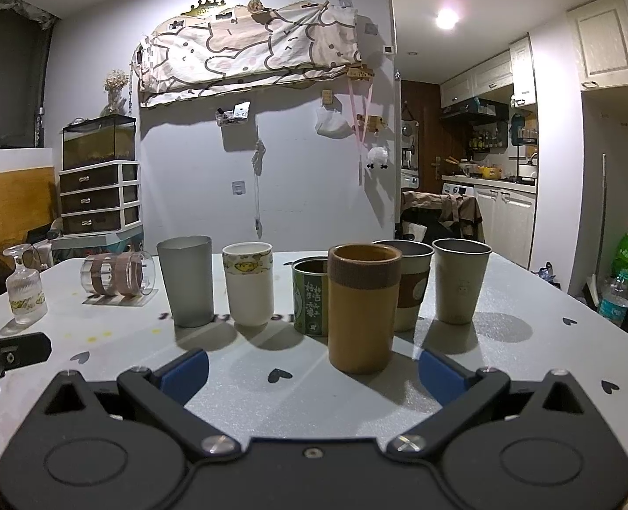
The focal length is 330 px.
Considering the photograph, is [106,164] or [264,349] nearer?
[264,349]

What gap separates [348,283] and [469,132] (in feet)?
11.893

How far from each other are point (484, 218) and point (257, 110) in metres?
1.997

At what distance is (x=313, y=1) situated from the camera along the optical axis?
1101mm

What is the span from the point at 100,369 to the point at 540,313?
611 mm

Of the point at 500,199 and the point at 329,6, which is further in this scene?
the point at 500,199

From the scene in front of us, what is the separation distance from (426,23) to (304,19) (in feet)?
3.664

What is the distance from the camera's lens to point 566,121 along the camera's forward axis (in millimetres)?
1280

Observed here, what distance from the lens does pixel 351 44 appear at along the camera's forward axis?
1.101m

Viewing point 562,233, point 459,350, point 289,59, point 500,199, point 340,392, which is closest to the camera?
point 340,392

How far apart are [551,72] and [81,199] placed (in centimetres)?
246.7

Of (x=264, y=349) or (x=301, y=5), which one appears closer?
(x=264, y=349)

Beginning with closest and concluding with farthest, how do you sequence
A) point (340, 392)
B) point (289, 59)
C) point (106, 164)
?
point (340, 392)
point (106, 164)
point (289, 59)

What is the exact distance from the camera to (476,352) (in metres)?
0.337

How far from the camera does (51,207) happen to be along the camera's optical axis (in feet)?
4.050

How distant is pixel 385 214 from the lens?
135.1 centimetres

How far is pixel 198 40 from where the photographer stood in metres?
1.114

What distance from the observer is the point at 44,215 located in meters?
1.184

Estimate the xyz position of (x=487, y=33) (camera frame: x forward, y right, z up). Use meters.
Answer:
(1.599, 1.158, 1.514)

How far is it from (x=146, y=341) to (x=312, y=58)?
3.959 ft

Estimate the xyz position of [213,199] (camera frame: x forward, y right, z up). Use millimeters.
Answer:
(1323, -424, 236)

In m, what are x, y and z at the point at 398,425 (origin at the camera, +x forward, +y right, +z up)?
(0.237, 0.070, -0.140)

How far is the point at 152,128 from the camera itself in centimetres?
122.9
